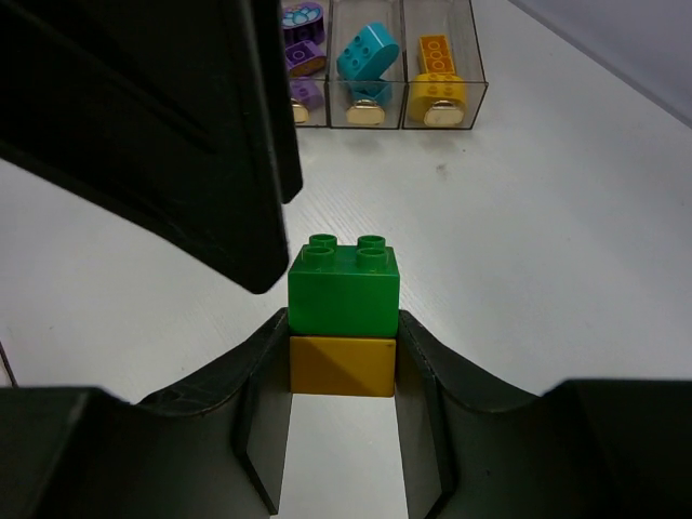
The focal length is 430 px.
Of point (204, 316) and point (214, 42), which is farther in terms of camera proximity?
point (204, 316)

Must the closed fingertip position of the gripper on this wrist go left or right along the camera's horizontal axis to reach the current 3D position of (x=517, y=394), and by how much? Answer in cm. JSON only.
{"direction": "right", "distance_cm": 3.0}

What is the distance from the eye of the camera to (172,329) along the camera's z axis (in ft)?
1.236

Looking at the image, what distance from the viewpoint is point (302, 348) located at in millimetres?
124

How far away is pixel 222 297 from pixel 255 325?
42 millimetres

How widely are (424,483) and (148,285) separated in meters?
0.368

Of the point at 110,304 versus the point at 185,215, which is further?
the point at 110,304

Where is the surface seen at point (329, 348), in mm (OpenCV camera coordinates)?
(-4, 26, 124)

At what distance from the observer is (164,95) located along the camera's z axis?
81 mm

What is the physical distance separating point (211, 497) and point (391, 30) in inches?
22.75

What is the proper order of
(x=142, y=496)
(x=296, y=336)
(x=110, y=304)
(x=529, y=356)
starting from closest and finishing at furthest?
(x=142, y=496) < (x=296, y=336) < (x=529, y=356) < (x=110, y=304)

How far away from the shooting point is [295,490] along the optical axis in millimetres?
321

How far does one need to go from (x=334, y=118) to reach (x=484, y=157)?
0.542 ft

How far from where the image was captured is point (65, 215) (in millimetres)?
428

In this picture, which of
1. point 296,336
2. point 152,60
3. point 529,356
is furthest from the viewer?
point 529,356

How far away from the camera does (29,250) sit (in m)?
0.412

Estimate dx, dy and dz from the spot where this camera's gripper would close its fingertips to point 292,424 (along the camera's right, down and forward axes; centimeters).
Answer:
(-4.0, 11.3, 19.2)

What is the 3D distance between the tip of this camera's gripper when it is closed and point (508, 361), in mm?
262

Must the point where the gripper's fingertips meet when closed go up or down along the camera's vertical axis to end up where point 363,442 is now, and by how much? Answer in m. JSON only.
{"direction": "down", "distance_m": 0.125}

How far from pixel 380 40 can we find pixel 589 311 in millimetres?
324

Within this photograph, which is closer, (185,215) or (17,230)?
(185,215)

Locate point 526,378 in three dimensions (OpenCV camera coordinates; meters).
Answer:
(0.153, 0.101, 0.353)

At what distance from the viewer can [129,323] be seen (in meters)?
0.379

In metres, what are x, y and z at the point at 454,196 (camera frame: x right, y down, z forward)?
(0.114, -0.062, 0.431)

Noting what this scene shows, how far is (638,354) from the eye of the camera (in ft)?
1.181

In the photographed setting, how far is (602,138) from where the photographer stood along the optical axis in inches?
18.07

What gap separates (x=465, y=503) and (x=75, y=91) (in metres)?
0.096
